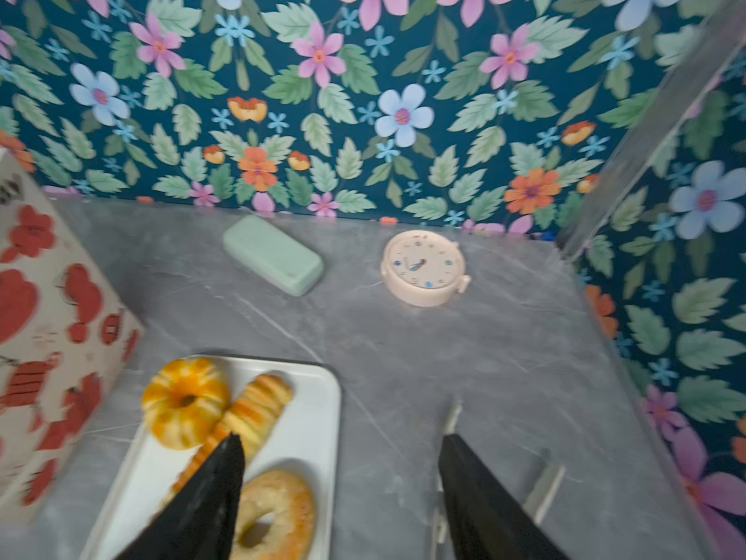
Which half, top or bottom, does the bag at (5, 335) occupy after the frame is given a three-quarter turn clockwise?
bottom
In which direction, left or right, would the bag at (5, 335) travel across the frame if it were brought toward the middle?
right
Suppose the round bun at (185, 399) gets nudged to the left in the picture; would it end up more centred?
no
